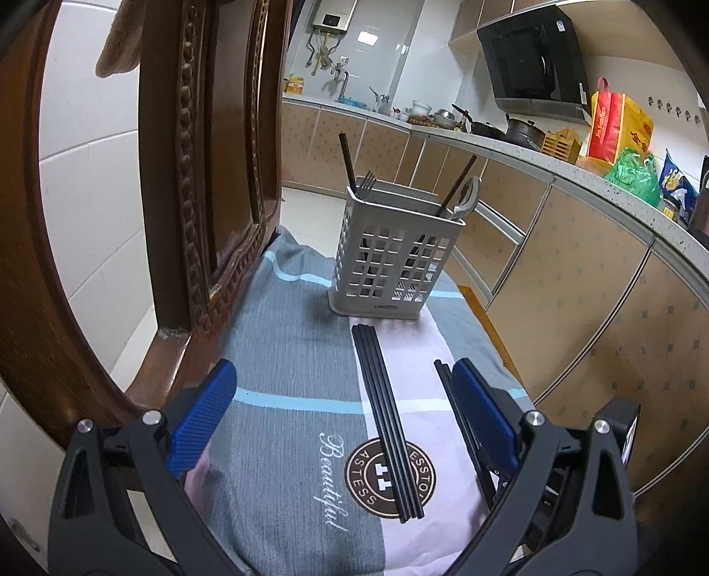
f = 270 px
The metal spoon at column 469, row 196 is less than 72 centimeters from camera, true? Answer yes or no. Yes.
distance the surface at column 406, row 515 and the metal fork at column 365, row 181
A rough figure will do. It comes to 37 centimeters.
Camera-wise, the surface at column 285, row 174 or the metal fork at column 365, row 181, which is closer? That would be the metal fork at column 365, row 181.
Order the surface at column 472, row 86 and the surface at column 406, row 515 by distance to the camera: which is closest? Looks like the surface at column 406, row 515.
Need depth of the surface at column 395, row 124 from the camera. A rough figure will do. Somewhere near 189 centimeters.
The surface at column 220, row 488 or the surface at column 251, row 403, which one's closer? The surface at column 220, row 488 is nearer.
